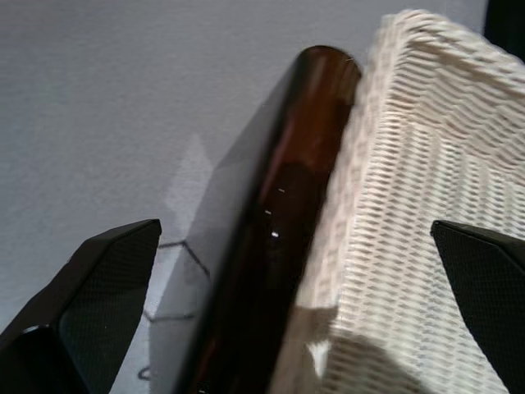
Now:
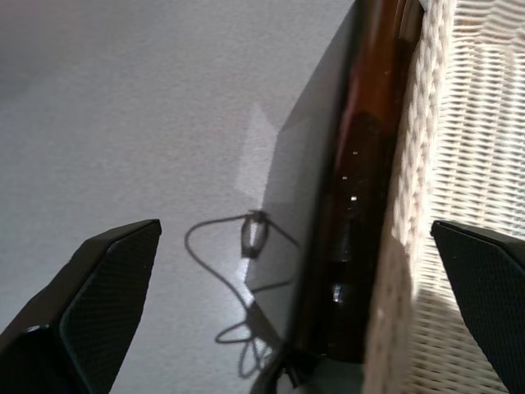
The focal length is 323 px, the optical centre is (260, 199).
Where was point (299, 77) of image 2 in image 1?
[244, 116]
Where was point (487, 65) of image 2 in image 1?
[416, 144]
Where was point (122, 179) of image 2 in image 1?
[25, 191]
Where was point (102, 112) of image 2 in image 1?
[17, 111]
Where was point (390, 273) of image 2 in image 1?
[283, 379]
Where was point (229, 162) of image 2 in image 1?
[155, 191]
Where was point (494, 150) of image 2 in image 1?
[415, 232]
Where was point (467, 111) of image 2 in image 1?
[393, 187]
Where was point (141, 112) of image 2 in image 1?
[65, 120]
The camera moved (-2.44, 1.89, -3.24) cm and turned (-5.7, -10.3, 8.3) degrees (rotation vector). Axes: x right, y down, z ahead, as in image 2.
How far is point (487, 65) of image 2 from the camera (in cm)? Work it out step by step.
Same point in image 1: (416, 144)
Lens distortion: small
With the camera's turn undone = (416, 144) rotated by (5.7, 10.3, -8.3) degrees = (487, 72)
Shift in y = 72 - 65 = 7 px, too small to triangulate
Depth by eye ~ 23.8 cm
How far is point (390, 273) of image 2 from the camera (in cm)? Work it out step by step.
Same point in image 1: (283, 379)
Lens distortion: small
With the camera's turn undone = (283, 379) rotated by (5.7, 10.3, -8.3) degrees = (364, 335)
Shift in y = 335 - 273 = 62 px
Pixels from centre = 335 - 199 = 136 px
Depth = (focal length * move down - pixels from centre * move ahead) / shift = (323 * 1.89 - 136 * (-3.24)) / 62 = (610.47 - (-440.64)) / 62 = 1051.11 / 62 = 17.0 cm
